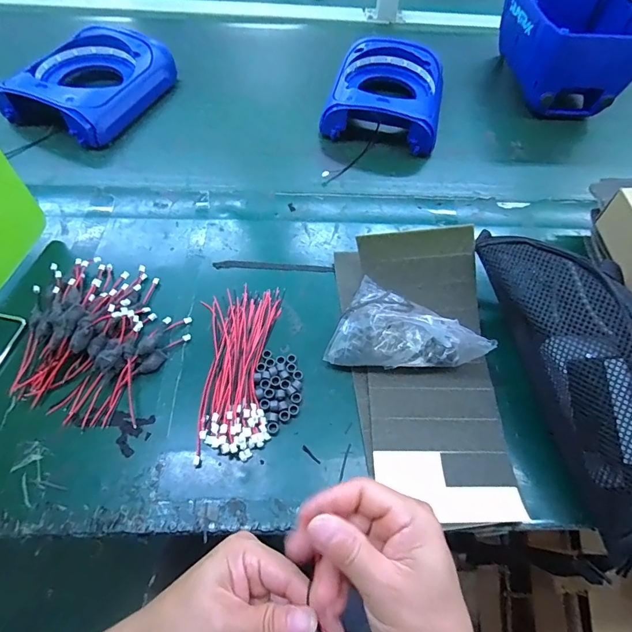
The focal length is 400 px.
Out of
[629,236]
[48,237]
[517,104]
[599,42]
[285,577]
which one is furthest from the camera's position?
[517,104]

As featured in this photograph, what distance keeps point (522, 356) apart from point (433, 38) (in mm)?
667

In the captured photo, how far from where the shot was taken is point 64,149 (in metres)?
0.552

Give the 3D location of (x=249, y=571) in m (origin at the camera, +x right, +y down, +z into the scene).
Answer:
(-0.042, 0.160, 0.253)

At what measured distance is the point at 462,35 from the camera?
2.493 ft

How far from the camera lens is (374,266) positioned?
448 mm

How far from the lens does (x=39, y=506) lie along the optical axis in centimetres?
32.4

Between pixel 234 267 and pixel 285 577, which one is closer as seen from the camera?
pixel 285 577

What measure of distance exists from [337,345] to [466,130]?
0.463 meters

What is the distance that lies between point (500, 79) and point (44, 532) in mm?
901

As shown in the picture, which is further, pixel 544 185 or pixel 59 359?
pixel 544 185

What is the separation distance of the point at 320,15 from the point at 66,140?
561mm

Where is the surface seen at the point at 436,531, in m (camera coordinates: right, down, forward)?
(0.070, 0.125, 0.234)

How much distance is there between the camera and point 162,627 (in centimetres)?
23.1

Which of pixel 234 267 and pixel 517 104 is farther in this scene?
pixel 517 104

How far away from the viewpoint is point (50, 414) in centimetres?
36.2

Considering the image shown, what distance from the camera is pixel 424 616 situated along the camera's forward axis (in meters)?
0.210

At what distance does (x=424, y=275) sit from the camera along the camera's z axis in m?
0.438

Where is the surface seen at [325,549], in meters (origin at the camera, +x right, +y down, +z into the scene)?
(0.005, 0.129, 0.223)

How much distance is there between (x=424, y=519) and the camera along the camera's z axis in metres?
0.237

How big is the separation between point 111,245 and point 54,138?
0.234 meters

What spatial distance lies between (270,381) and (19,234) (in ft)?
1.004

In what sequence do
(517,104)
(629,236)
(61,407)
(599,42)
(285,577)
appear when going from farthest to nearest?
(517,104)
(599,42)
(629,236)
(61,407)
(285,577)
